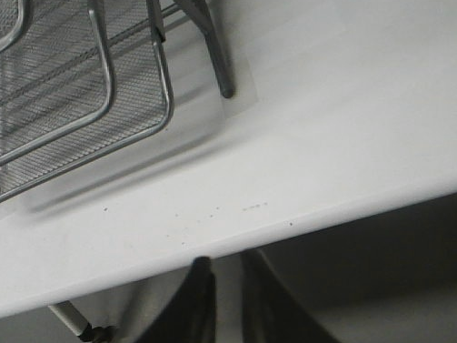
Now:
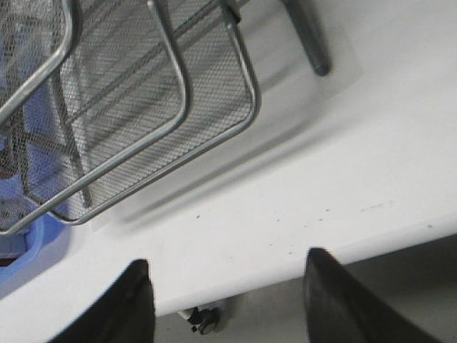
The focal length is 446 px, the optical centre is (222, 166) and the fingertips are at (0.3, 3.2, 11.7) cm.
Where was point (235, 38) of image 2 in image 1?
[159, 55]
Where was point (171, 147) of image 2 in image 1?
[88, 143]
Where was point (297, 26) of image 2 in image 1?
[212, 55]
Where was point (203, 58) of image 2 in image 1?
[129, 68]
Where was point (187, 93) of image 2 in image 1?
[112, 90]
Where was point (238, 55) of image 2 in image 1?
[159, 69]
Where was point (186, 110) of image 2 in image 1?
[109, 105]
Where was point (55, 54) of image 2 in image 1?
[3, 39]
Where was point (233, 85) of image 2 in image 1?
[151, 95]
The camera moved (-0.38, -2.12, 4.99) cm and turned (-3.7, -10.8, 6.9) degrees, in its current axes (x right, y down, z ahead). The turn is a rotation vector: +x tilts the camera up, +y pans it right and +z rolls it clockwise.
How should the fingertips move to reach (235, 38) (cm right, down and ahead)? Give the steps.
Same point in image 1: (159, 55)
Lens distortion: small
Without the rotation = (159, 55) rotated by (3.7, 10.8, -6.9) degrees = (228, 29)
Parallax in y = 29 - 38 = -9 px, too small to triangulate
Depth by eye ≈ 25.6 cm
Right of the camera = (x - centre x) * depth / focal length = (235 - 222) * 25.6 / 446 = 0.7 cm
Down from the camera = (y - centre y) * depth / focal length = (38 - 166) * 25.6 / 446 = -7.3 cm
Offset = (right, down, depth) - fingertips = (0.7, -7.3, 25.6) - (0.3, 3.2, 11.7) = (0.4, -10.5, 13.9) cm
Would closing now pinch that exact spot? no
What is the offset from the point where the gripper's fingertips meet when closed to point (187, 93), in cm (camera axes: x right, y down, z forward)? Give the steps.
Same point in image 1: (112, 90)
Lens distortion: small
Without the rotation = (112, 90) rotated by (3.7, 10.8, -6.9) degrees = (187, 71)
Parallax in y = 71 - 93 = -22 px
Pixels from centre = 71 - 166 = -95 px
Depth = (focal length * move down - pixels from centre * move ahead) / parallax = (446 * (-2.12) - (-95) * 4.99) / (-22) = (-945.52 - (-474.05)) / (-22) = -471.47 / (-22) = 21.4 cm
Right of the camera = (x - centre x) * depth / focal length = (187 - 222) * 21.4 / 446 = -1.7 cm
Down from the camera = (y - centre y) * depth / focal length = (93 - 166) * 21.4 / 446 = -3.5 cm
Offset = (right, down, depth) - fingertips = (-1.7, -3.5, 21.4) - (0.3, 3.2, 11.7) = (-2.0, -6.7, 9.7) cm
Would closing now pinch that exact spot? no
